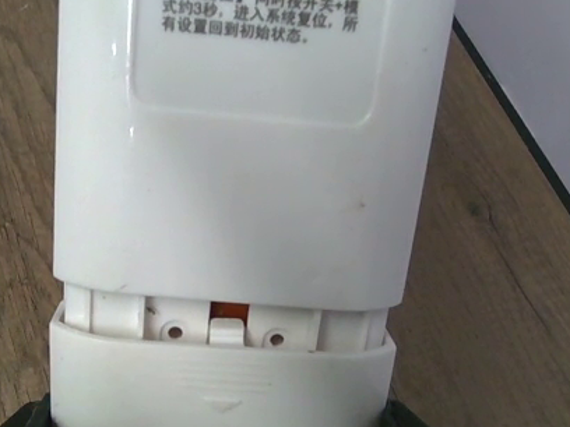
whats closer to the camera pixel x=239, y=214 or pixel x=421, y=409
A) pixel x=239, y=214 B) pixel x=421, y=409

A

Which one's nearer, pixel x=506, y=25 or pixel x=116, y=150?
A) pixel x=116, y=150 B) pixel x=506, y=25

A

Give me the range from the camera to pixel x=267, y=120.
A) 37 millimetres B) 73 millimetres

B

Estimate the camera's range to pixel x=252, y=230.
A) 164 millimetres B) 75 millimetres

B

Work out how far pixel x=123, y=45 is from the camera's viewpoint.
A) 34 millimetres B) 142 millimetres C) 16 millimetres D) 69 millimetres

D

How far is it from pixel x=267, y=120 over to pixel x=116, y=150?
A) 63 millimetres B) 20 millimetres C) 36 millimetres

B

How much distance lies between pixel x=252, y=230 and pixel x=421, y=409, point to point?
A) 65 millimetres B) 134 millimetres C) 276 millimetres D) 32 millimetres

C

